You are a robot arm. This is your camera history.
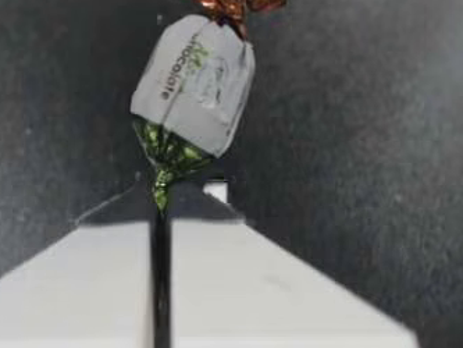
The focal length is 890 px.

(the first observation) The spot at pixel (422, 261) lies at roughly 35 centimetres from the camera.
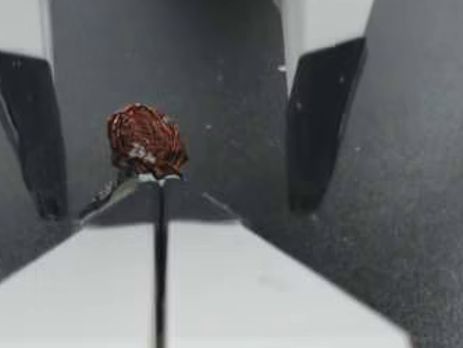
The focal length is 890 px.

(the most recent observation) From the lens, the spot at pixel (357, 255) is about 37 centimetres away.
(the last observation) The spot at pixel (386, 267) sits 36 centimetres from the camera.
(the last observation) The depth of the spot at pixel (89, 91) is 43 centimetres.
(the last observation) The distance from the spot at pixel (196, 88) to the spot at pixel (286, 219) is 9 centimetres.
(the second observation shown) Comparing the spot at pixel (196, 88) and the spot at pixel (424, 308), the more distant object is the spot at pixel (196, 88).
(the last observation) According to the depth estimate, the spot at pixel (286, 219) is 38 centimetres from the camera.
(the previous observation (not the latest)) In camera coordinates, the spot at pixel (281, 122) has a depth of 37 centimetres.
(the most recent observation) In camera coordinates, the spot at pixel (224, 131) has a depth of 41 centimetres.
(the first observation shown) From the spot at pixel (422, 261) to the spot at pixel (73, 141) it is 15 centimetres.
